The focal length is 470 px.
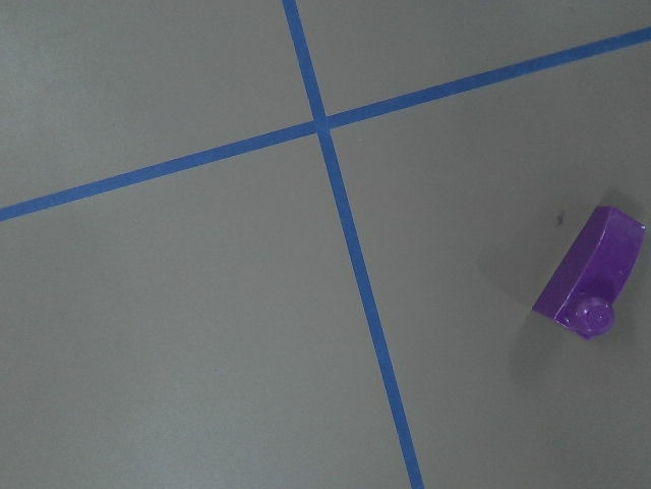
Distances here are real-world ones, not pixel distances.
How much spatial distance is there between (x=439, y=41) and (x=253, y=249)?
0.21 m

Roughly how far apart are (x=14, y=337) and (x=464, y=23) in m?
0.44

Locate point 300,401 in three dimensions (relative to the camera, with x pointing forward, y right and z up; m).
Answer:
(0.381, -0.020, -0.124)

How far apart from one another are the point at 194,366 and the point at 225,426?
55mm

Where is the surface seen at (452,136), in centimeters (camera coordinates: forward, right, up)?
(36.5, 9.7, 8.6)

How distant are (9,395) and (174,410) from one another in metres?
0.14

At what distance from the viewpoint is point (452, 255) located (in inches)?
14.57

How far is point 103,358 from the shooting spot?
386 mm

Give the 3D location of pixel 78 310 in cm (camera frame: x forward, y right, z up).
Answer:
(38.4, -20.1, -5.1)

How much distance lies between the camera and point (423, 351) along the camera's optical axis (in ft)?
1.23

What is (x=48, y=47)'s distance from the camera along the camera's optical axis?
0.37m

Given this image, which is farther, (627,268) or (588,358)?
(588,358)

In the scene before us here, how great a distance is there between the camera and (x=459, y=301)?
37.2 cm

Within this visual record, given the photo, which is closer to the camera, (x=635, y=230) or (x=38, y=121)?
(x=635, y=230)

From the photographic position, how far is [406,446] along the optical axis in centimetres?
38.1

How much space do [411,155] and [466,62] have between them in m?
0.08

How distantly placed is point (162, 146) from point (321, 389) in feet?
0.76

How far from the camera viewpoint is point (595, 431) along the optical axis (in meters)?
0.37

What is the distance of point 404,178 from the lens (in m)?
0.37

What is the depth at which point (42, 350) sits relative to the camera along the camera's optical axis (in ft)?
1.27
